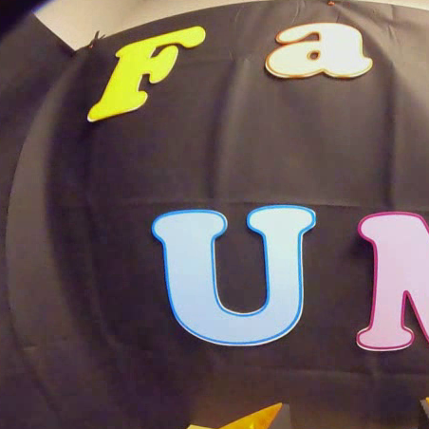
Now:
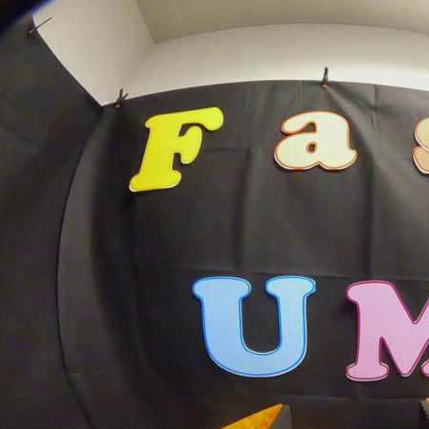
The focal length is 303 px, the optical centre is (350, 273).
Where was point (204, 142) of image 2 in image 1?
[179, 59]
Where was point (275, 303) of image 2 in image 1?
[260, 242]
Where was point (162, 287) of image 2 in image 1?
[120, 232]
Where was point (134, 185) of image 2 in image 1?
[93, 115]
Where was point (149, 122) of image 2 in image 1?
[120, 52]
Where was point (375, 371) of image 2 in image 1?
[395, 338]
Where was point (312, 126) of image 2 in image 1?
[316, 36]
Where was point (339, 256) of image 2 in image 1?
[349, 180]
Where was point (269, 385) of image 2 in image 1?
[254, 357]
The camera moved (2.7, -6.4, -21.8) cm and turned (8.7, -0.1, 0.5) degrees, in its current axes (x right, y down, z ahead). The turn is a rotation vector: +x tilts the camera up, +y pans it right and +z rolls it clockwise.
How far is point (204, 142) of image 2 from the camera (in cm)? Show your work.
In image 1: (179, 59)
Lens distortion: too large to triangulate
Estimated depth ≈ 80.1 cm
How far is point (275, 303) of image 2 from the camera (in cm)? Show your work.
In image 1: (260, 242)
Lens distortion: too large to triangulate
Estimated depth ≈ 77.9 cm
